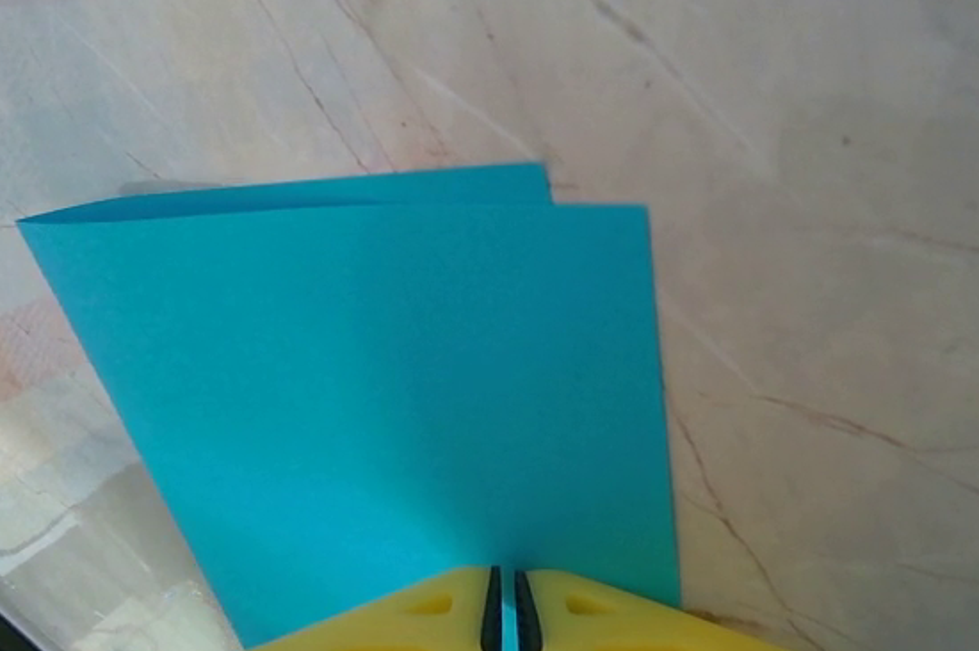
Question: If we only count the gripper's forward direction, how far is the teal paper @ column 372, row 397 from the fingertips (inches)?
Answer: 0.3

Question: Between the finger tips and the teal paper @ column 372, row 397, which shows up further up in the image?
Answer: the teal paper @ column 372, row 397

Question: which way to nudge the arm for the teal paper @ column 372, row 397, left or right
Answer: left

